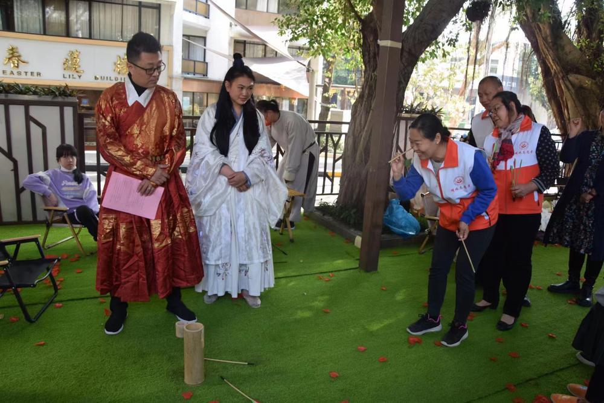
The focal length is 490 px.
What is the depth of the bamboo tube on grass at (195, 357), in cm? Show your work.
Opposite edges: (193, 322), (194, 385)
Real size ~ 30.8 cm
Size in the image = sqrt((194 - 193)**2 + (385 - 322)**2) = 63 px
Distance = focal length * real size / size in the image = 490 * 30.8 / 63 = 239.6 cm
